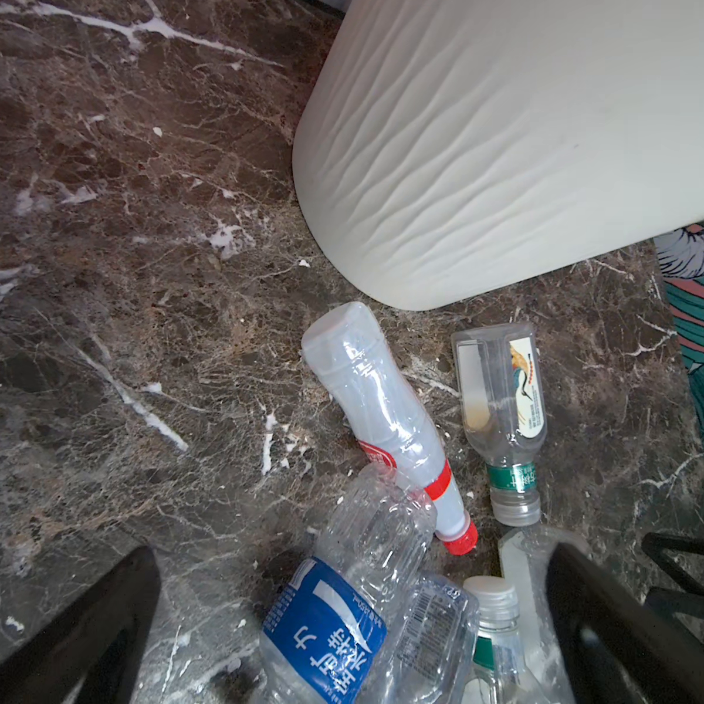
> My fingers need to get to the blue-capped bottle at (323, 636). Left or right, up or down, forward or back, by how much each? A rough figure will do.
1 centimetre to the left, 14 centimetres down, 6 centimetres forward
